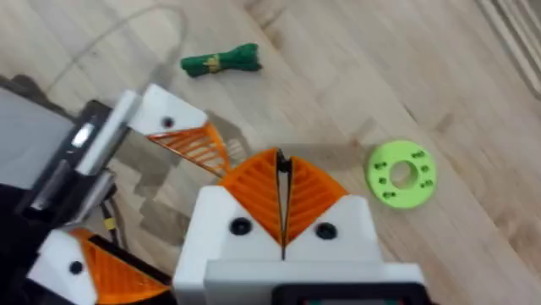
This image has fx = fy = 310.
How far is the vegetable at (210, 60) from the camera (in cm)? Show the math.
Physical span ≈ 10.0 cm
Opposite edges: (180, 63), (258, 56)
Apparent span = sqrt((258 - 180)^2 + (63 - 56)^2) = 78 px
Depth = focal length * physical span / apparent span = 310 * 10.0 / 78 = 39.7 cm
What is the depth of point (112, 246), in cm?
25.4
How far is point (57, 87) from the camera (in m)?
0.418
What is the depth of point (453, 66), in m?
0.417
